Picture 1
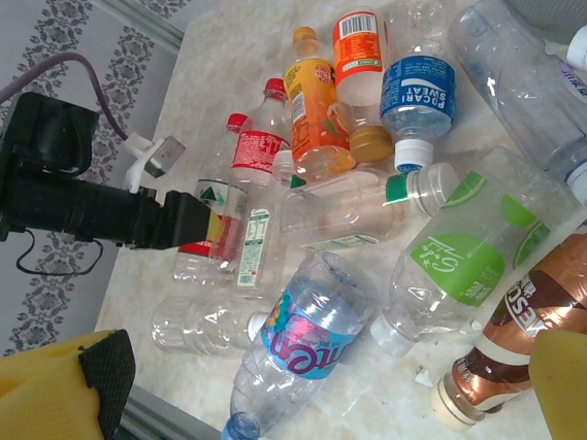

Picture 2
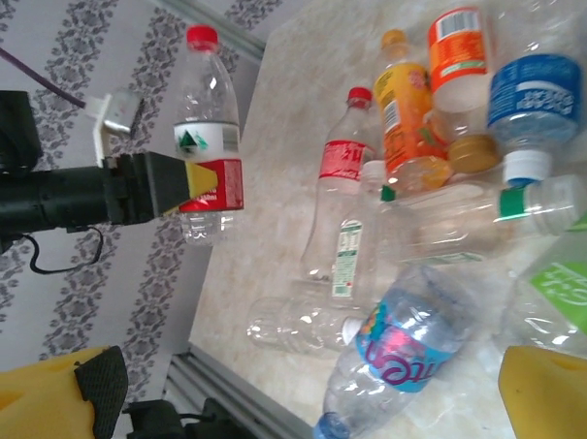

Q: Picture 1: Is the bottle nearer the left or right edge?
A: right
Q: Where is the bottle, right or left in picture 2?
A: right
